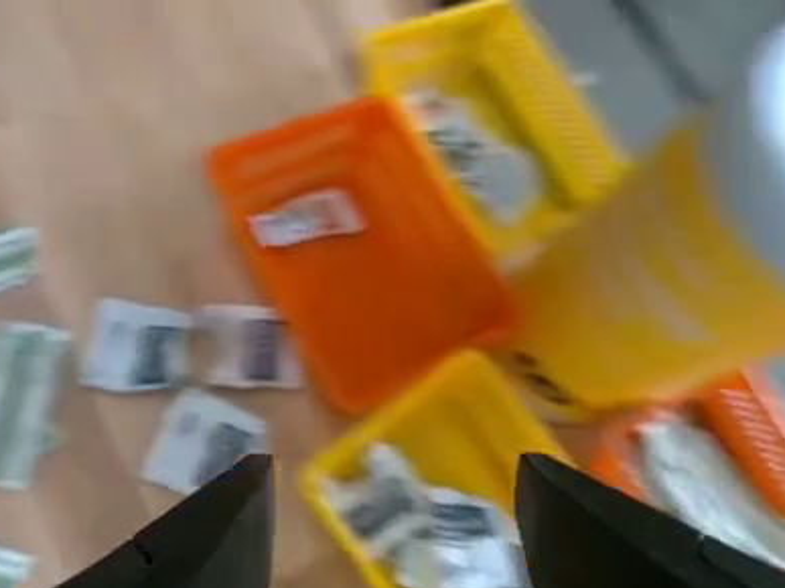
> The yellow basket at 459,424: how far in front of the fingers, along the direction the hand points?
23.6 cm
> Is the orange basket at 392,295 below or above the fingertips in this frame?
above
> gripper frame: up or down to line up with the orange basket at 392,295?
down
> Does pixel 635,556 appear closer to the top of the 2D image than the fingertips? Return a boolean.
false
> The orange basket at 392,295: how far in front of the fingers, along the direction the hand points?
28.5 cm
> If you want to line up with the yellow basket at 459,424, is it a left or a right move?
right
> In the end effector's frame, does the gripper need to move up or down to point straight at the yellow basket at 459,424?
down
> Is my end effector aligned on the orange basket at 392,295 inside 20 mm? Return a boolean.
false
